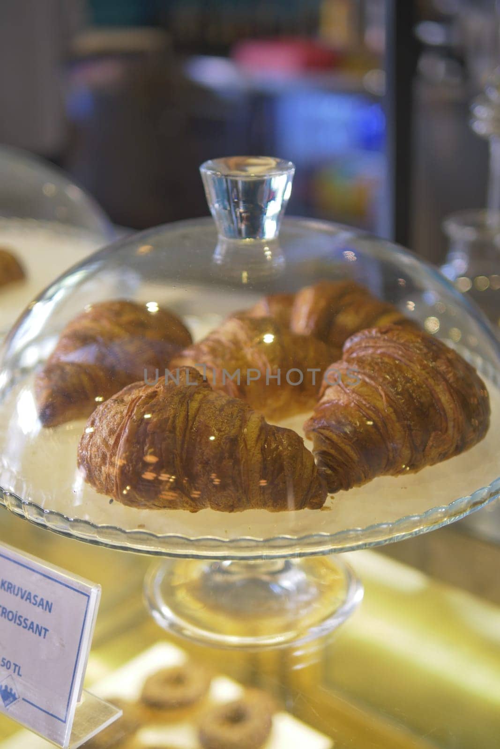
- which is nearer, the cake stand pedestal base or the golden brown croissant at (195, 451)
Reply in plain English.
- Comparing the cake stand pedestal base with the golden brown croissant at (195, 451), the nearer to the camera is the golden brown croissant.
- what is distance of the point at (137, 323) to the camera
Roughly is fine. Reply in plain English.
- Along the camera's viewing axis, the point at (137, 323) is 86 centimeters out.
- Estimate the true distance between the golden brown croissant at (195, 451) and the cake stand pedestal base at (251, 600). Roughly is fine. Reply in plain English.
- The golden brown croissant at (195, 451) and the cake stand pedestal base at (251, 600) sit about 16 centimeters from each other.
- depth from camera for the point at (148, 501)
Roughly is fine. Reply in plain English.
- The camera sees the point at (148, 501) at a depth of 77 centimeters.
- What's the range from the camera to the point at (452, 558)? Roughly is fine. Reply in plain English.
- Along the camera's viewing axis, the point at (452, 558) is 93 centimeters out.
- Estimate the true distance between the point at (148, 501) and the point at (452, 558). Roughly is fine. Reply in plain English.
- The vector from the point at (148, 501) to the point at (452, 558) has a length of 25 centimeters.
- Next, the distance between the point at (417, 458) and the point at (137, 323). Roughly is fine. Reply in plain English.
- The straight-line distance between the point at (417, 458) and the point at (137, 323) is 19 centimeters.
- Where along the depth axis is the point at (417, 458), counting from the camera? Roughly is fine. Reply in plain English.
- From the viewpoint of this photo, the point at (417, 458) is 81 centimeters away.
